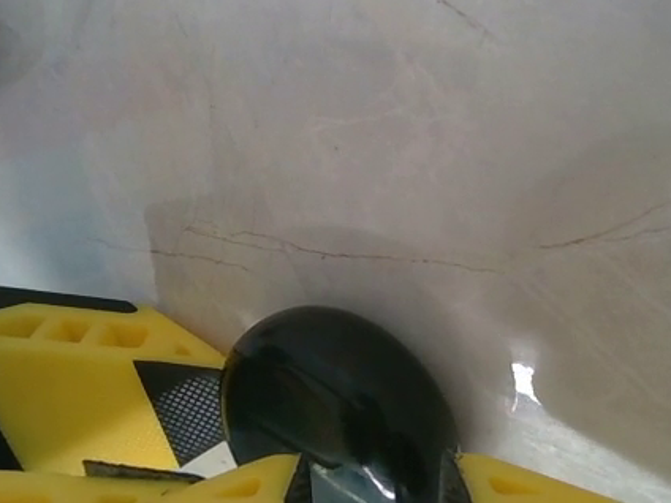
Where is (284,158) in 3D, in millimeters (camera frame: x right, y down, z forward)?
(-9, -17, 113)

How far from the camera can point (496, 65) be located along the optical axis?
0.08 m

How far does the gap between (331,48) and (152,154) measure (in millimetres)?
57

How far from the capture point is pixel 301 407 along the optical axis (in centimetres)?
10.4

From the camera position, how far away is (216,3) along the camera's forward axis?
4.31 inches

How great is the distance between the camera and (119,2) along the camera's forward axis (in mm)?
126

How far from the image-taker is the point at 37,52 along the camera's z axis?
0.500 feet

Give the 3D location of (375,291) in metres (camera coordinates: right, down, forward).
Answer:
(0.007, 0.007, 0.110)

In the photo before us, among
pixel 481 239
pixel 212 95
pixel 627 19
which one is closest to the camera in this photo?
pixel 627 19

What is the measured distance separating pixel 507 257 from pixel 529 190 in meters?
0.01

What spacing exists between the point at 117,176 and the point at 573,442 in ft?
0.38

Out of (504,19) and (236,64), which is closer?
(504,19)

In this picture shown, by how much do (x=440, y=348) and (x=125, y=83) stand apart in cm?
8.7

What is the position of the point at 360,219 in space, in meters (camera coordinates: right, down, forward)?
(0.004, -0.006, 0.107)

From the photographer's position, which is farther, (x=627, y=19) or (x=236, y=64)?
(x=236, y=64)

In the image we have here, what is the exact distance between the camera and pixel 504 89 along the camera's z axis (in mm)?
82

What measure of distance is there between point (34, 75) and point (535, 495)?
149mm

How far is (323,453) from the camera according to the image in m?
0.10

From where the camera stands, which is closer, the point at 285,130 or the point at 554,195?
the point at 554,195

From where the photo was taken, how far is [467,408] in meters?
0.11

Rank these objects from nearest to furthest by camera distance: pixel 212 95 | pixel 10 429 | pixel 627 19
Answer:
pixel 627 19
pixel 212 95
pixel 10 429

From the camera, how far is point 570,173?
81mm
